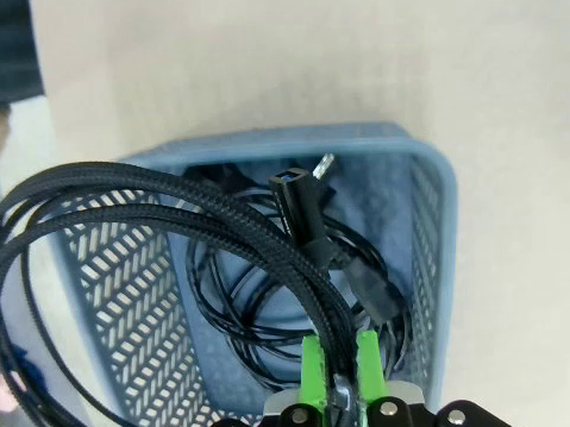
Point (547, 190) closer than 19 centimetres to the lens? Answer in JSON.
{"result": false}

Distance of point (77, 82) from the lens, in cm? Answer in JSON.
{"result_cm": 32.8}

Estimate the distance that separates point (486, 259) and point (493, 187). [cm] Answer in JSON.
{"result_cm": 5.9}

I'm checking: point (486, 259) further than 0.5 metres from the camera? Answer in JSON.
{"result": false}

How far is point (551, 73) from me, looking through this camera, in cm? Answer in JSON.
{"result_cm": 25.6}

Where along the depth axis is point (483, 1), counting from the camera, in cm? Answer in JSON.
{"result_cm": 25.1}

